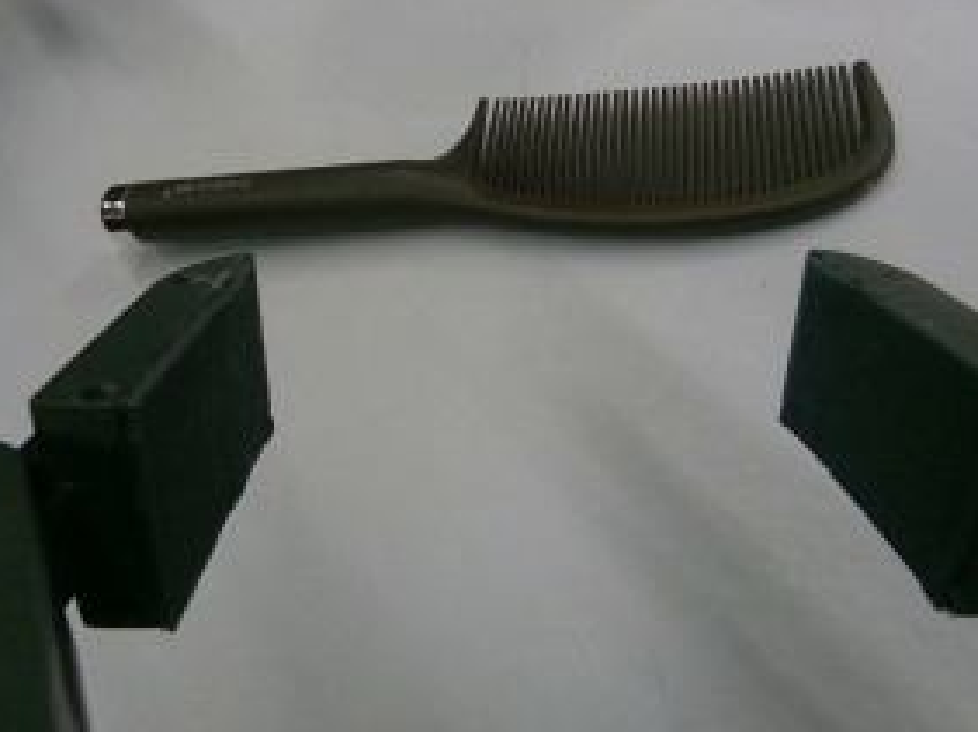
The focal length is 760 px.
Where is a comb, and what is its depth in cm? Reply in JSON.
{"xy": [556, 168], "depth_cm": 19.7}
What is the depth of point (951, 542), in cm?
7.7
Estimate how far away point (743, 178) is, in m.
0.179
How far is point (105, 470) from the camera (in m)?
0.071
